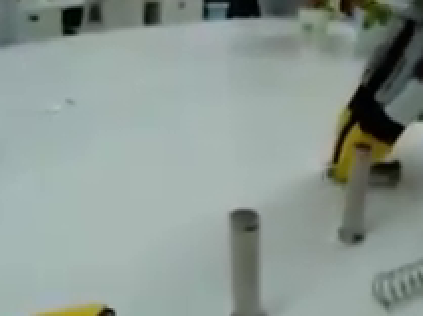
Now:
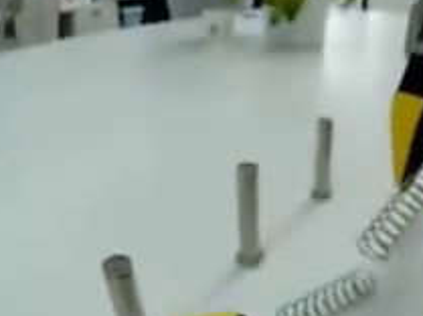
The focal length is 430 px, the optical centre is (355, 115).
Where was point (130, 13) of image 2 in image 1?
[215, 8]
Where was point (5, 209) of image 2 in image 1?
[97, 178]
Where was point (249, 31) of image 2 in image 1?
[343, 32]
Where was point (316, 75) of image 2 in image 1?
hidden
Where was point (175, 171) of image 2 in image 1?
[270, 159]
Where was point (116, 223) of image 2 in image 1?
[211, 201]
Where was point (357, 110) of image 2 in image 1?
out of view
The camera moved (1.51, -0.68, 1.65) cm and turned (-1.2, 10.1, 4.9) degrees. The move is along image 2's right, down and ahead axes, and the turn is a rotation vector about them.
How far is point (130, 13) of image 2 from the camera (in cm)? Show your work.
Match in image 1: (215, 8)
Lens distortion: too large to triangulate
Depth by eye ≈ 412.8 cm
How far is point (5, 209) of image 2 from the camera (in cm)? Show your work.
Match in image 1: (97, 178)
Lens distortion: too large to triangulate
Depth by eye ≈ 23.2 cm
